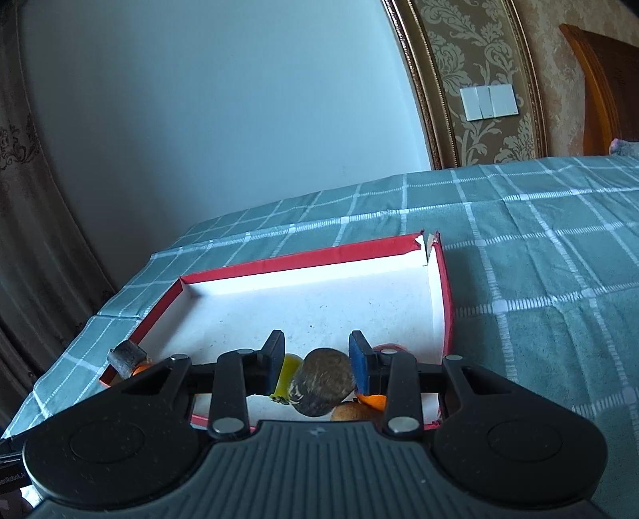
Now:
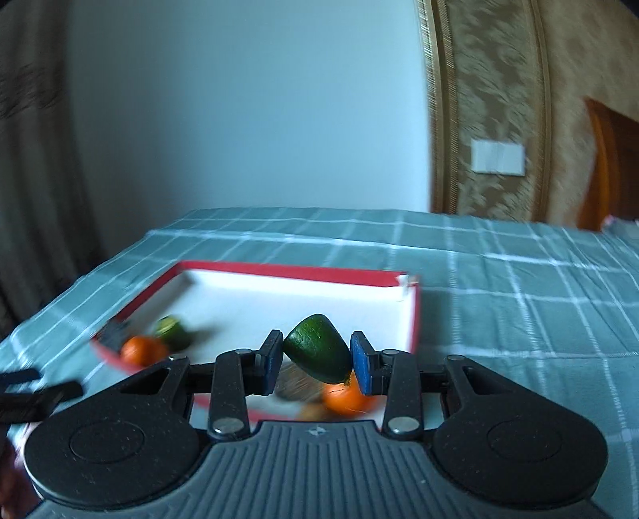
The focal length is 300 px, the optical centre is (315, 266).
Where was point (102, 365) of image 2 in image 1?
hidden
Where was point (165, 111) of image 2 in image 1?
[143, 135]
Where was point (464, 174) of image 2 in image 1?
[459, 126]
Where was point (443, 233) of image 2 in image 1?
[453, 187]
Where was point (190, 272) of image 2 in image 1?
[194, 286]
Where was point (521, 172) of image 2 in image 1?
[516, 111]
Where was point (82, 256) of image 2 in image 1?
[96, 298]
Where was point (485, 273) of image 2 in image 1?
[508, 218]
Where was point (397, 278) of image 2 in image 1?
[415, 240]
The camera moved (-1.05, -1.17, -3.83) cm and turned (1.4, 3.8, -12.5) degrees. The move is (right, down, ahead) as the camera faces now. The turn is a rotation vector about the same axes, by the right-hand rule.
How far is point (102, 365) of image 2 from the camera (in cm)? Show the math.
Match in image 1: hidden, so can't triangulate
Depth by eye ≈ 26.9 cm
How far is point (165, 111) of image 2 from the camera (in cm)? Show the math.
Match in image 1: (143, 135)
Lens distortion: too large to triangulate
Depth by eye ≈ 77.3 cm
